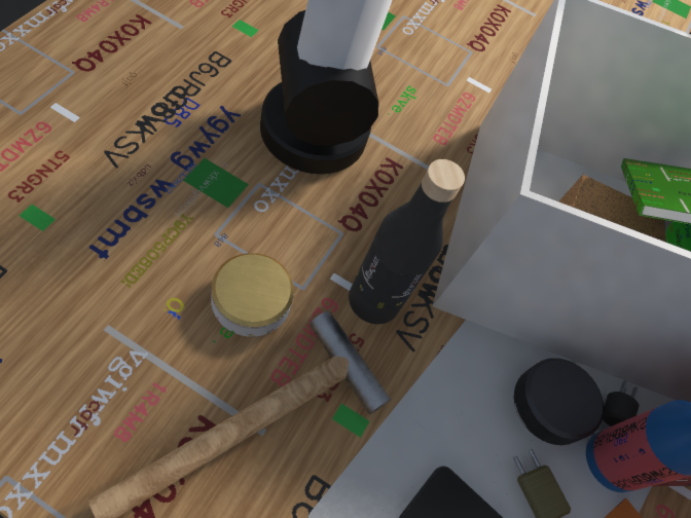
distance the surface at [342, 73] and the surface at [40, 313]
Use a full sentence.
Going straight from the surface at [342, 73] to the surface at [40, 313] covers 39.4 cm.
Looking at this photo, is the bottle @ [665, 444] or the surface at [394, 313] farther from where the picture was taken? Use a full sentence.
Between the bottle @ [665, 444] and the surface at [394, 313], the more distant from the lens is the surface at [394, 313].
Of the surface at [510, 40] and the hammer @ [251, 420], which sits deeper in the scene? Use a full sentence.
Between the surface at [510, 40] and the hammer @ [251, 420], the more distant from the lens is the surface at [510, 40].
